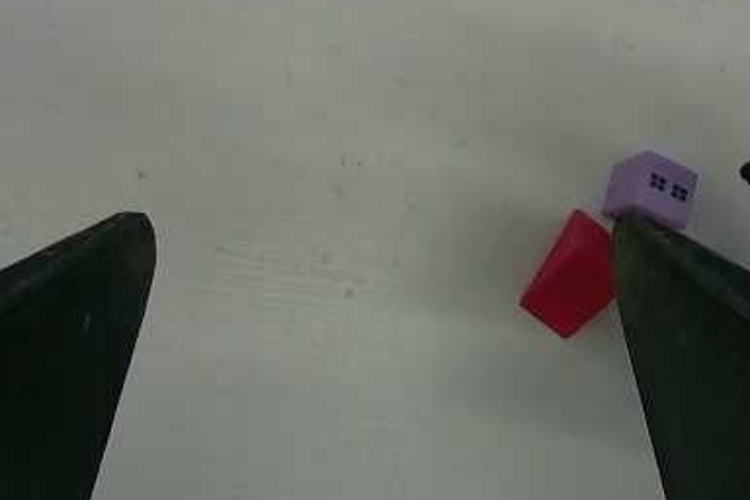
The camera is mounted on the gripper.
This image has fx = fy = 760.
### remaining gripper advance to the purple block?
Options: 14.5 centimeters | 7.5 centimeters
14.5 centimeters

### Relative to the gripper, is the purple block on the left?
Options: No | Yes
No

